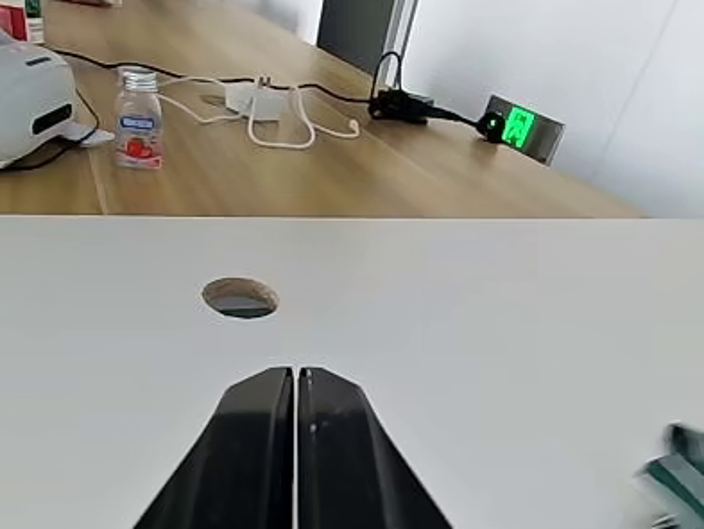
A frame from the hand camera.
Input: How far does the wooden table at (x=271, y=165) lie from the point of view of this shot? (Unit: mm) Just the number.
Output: 584
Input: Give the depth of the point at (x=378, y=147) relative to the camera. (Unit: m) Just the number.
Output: 0.726
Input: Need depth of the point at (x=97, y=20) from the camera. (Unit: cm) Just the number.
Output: 103.0
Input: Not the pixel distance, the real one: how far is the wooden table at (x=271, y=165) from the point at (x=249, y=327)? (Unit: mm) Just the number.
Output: 301
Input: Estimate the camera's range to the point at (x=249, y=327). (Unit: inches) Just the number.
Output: 12.5
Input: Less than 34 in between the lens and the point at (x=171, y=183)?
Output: Yes
